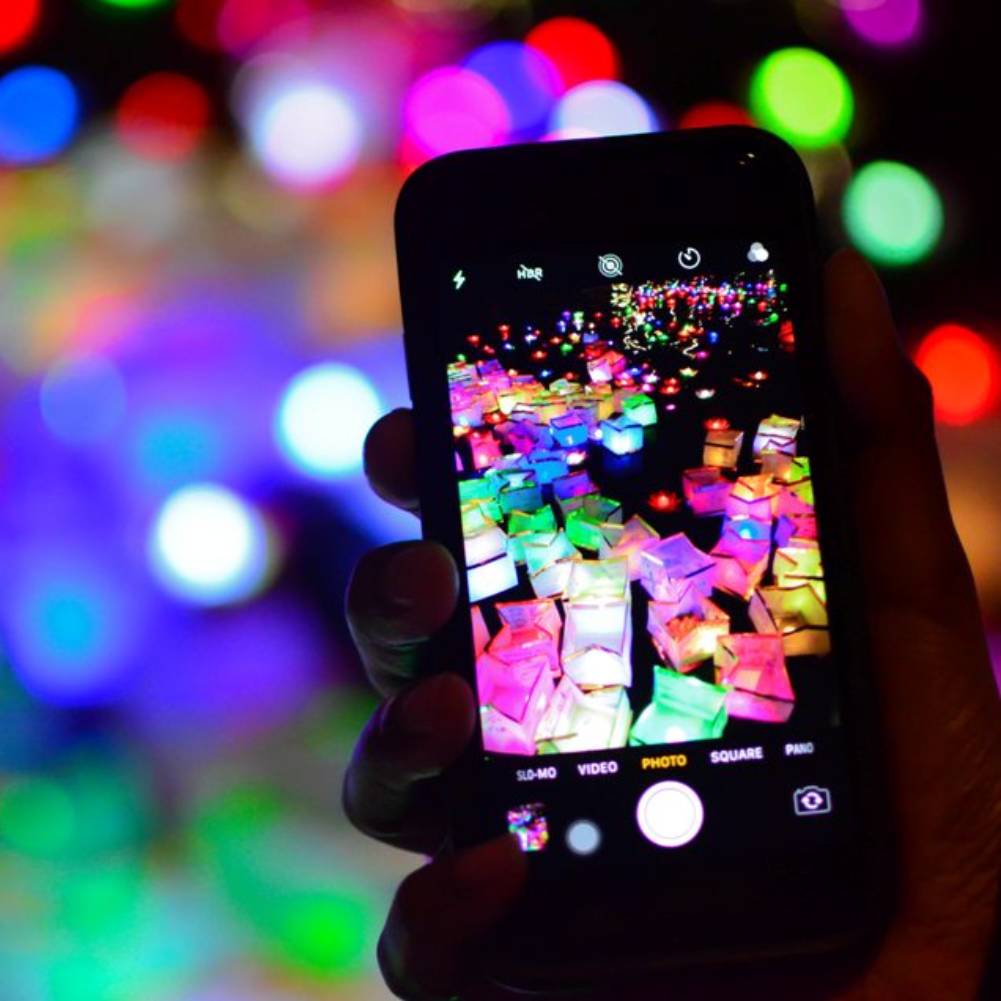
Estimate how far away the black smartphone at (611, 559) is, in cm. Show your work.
Edge pixels: (595, 137), (687, 971)
True span across the view ≈ 14.1 cm
Apparent span = sqrt((687 - 595)^2 + (971 - 137)^2) = 839 px
Focal length ≈ 1940 px
Distance from the camera = focal length * true span / apparent span = 1940 * 14.1 / 839 = 32.6 cm
